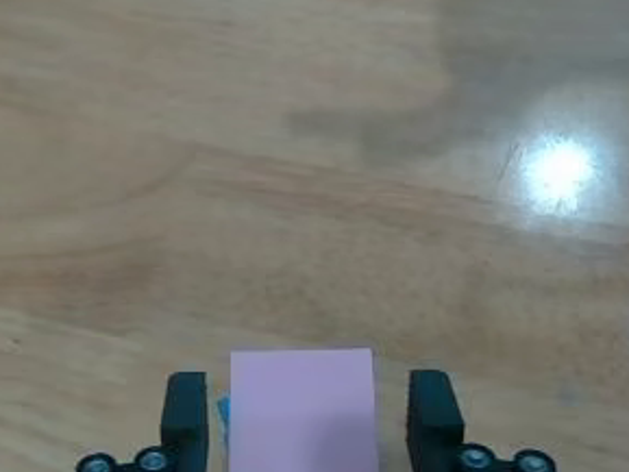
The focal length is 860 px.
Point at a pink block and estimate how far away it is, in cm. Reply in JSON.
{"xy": [301, 451], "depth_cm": 16.7}
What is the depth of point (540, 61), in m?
0.31
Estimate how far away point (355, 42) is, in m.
0.32
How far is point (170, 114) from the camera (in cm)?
31.6
